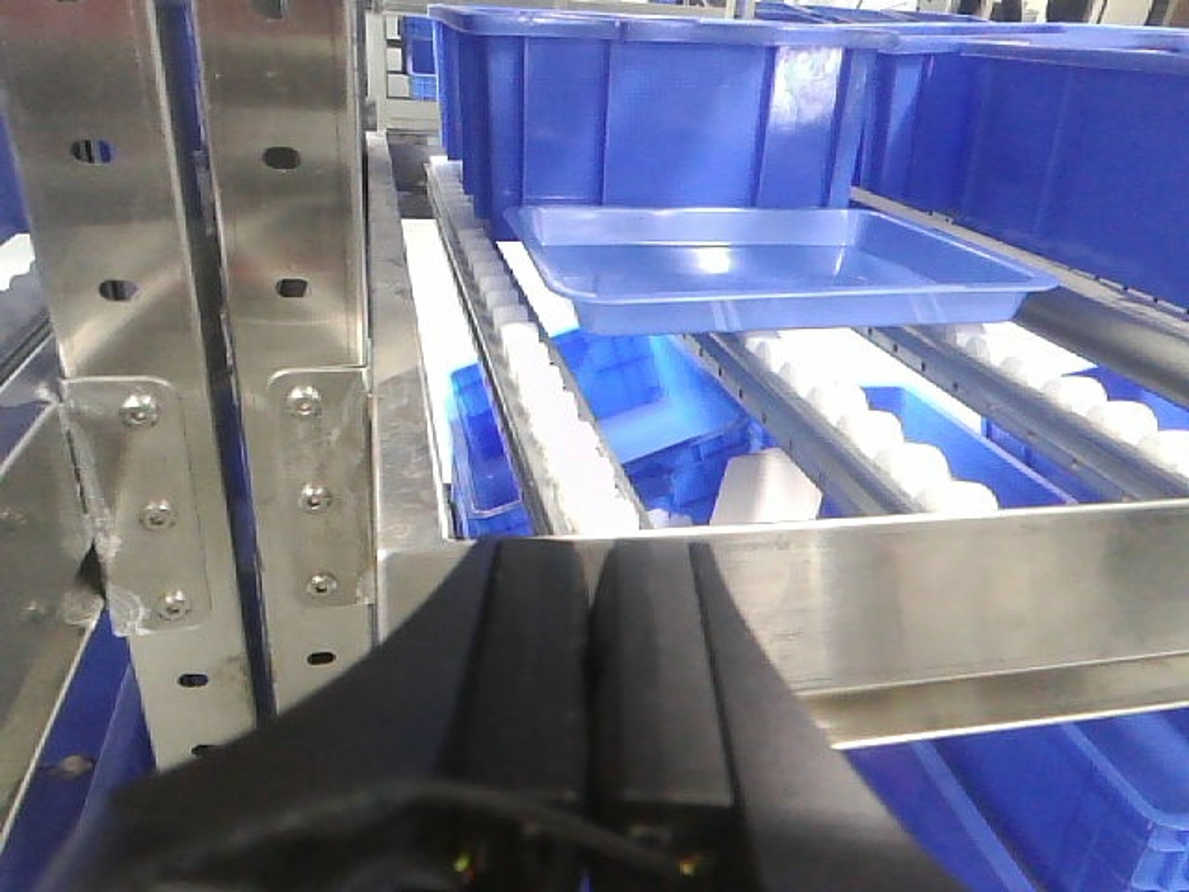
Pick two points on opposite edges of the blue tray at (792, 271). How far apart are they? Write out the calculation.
Actual span ≈ 32.3 cm
Endpoints: (539, 271), (1039, 271)
Span in pixels = 1039 - 539 = 500 px
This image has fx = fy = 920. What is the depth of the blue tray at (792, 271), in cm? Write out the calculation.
Distance = focal length · actual span / span in pixels = 920 · 32.3 / 500 = 59.4 cm
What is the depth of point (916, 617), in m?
0.321
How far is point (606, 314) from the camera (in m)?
0.479
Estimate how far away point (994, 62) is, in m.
0.788
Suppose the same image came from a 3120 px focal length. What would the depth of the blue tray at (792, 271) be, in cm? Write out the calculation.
Distance = focal length · actual span / span in pixels = 3120 · 32.3 / 500 = 201.6 cm
